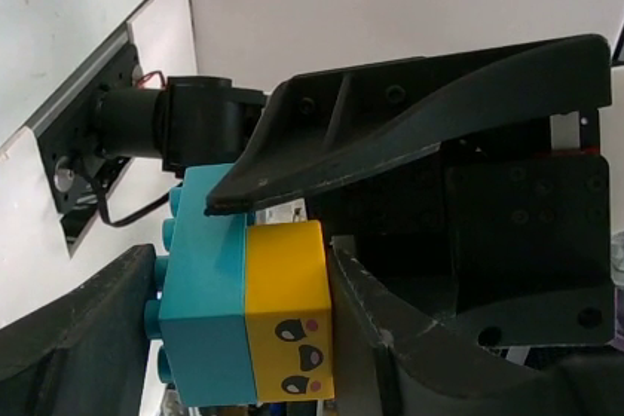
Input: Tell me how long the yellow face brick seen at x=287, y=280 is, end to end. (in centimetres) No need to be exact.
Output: 4 cm
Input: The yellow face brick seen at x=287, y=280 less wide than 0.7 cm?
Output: no
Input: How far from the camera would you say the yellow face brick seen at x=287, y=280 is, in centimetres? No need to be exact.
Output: 13 cm
